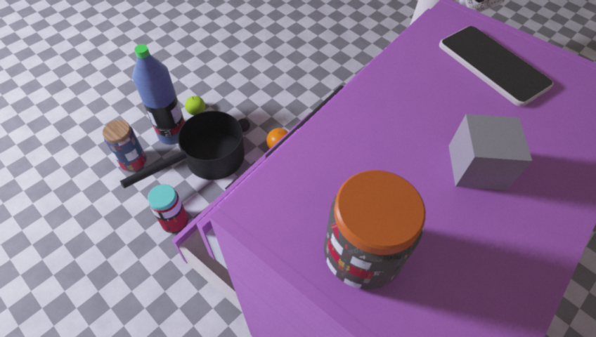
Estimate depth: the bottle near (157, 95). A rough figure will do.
1018 mm
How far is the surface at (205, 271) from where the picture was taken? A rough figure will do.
863 mm
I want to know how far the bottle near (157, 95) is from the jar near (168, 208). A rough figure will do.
291 mm
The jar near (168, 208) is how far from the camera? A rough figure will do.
930 mm
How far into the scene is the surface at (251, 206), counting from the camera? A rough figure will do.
437 mm
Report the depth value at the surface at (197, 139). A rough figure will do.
1186 mm
